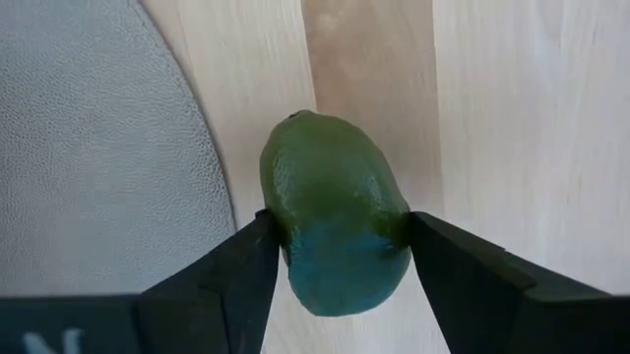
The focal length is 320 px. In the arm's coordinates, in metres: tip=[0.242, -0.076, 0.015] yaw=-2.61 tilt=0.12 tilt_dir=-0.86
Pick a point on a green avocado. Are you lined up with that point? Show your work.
Green avocado: pixel (335, 225)
Where the gripper would land: (344, 229)
Error right in the image ≈ -0.003 m
Error up in the image ≈ 0.006 m
Image right, in the arm's axes = (cos(yaw), sin(yaw)) = (cos(-2.61), sin(-2.61)) = (-0.862, -0.507)
Image up, in the arm's axes = (-sin(yaw), cos(yaw)) = (0.507, -0.862)
Move = error right × image right + error up × image up = -0.003 × (-0.862, -0.507) + 0.006 × (0.507, -0.862) = (0.006, -0.004) m
Target = tip + move = (0.242, -0.076) + (0.006, -0.004) = (0.248, -0.080) m
Distance to move = √(0.006² + (-0.004)²) = 0.007 m
Lined up (within 0.02 m)? 0.007 < 0.02, so yes
